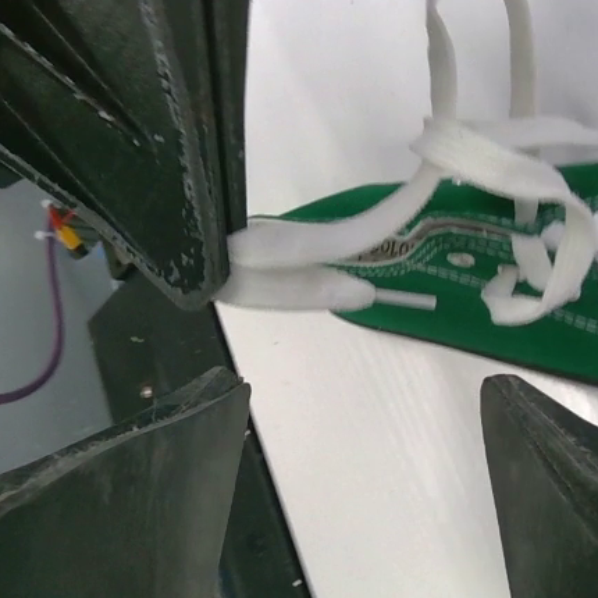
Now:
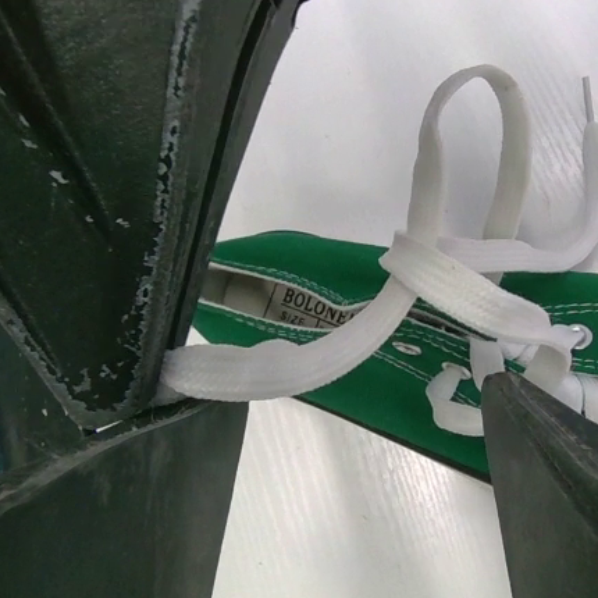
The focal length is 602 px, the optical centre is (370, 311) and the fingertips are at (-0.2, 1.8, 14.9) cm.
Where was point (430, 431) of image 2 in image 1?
[499, 335]
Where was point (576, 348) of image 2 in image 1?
out of view
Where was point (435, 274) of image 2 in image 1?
[448, 144]
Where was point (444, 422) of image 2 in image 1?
[499, 317]
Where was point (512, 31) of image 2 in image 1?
out of view
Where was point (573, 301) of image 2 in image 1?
out of view
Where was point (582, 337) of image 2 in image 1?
out of view
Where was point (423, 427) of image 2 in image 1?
[492, 333]
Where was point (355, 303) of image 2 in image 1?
[413, 227]
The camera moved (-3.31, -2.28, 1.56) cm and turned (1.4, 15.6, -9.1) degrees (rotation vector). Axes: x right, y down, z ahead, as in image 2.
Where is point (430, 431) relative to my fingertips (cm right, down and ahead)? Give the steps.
Match in image 1: (499, 335)
Lens distortion: small
Without the rotation = (499, 335) rotated by (-1.4, -15.6, 9.1) degrees = (327, 356)
Parallax in x = 327 − 430 = -103 px
Pixels from centre = 327 − 370 = -43 px
Depth = (focal length × move right − pixels from centre × move ahead) / parallax = (602 × (-3.31) − (-43) × 1.56) / (-103) = (-1992.62 − (-67.08)) / (-103) = -1925.54 / (-103) = 18.7 cm
Right of the camera = (x − centre x) × depth / focal length = (430 − 370) × 18.7 / 602 = 1.9 cm
Down from the camera = (y − centre y) × depth / focal length = (431 − 311) × 18.7 / 602 = 3.7 cm
From the fingertips = (right, down, depth) − fingertips = (1.9, 3.7, 18.7) − (-0.2, 1.8, 14.9) = (2.1, 1.9, 3.8) cm
Is that point where the fingertips would close? no
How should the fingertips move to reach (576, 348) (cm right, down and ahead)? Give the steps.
Match in image 1: out of view, so can't triangulate
Estimated depth ≈ 18.4 cm
Right of the camera = (x − centre x) × depth / focal length = (576 − 370) × 18.4 / 602 = 6.3 cm
Down from the camera = (y − centre y) × depth / focal length = (348 − 311) × 18.4 / 602 = 1.1 cm
From the fingertips = (right, down, depth) − fingertips = (6.3, 1.1, 18.4) − (-0.2, 1.8, 14.9) = (6.5, -0.7, 3.5) cm
Is that point where the fingertips would close? no
